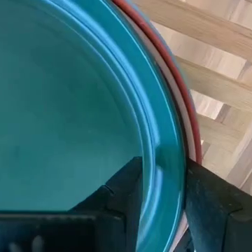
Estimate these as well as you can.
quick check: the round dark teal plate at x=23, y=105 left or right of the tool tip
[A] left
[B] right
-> A
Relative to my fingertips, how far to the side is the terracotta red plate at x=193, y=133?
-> 0.011 meters to the right
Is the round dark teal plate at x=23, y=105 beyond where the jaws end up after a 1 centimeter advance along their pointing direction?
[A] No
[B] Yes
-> B
